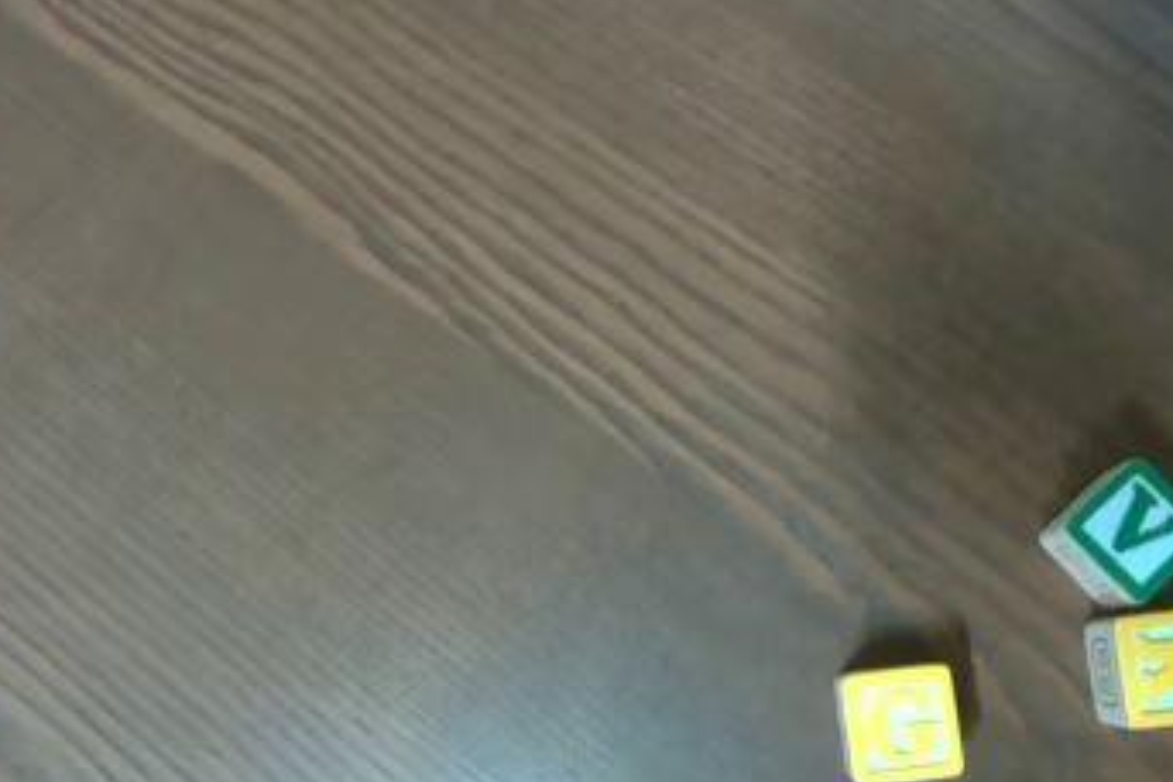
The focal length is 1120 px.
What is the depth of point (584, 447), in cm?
35.4
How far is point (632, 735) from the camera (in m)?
0.34
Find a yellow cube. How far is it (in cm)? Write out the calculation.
Location: (893, 704)
Edges: (842, 733), (954, 719)
Span in pixels = sqrt((954 - 842)**2 + (733 - 719)**2) = 113 px
Actual span ~ 3.1 cm
Distance = focal length * actual span / span in pixels = 1120 * 3.1 / 113 = 30.7 cm
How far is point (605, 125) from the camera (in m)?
0.37
